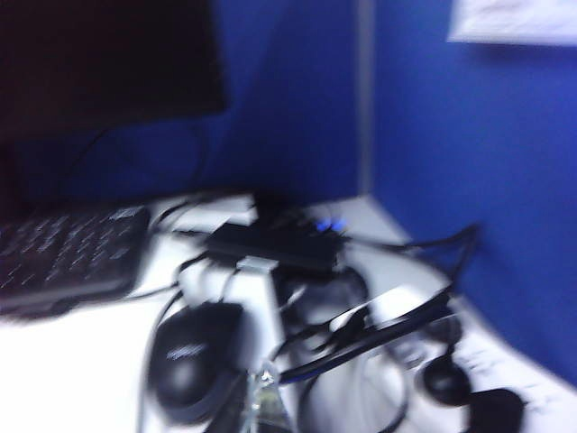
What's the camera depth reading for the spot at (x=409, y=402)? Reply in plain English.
The camera is separated from the spot at (x=409, y=402) by 29 cm.
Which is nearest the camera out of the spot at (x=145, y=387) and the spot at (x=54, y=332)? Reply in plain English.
Measured from the camera, the closer of the spot at (x=145, y=387) and the spot at (x=54, y=332) is the spot at (x=145, y=387).
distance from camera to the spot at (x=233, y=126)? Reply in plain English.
Seen from the camera, the spot at (x=233, y=126) lies at a depth of 62 cm.
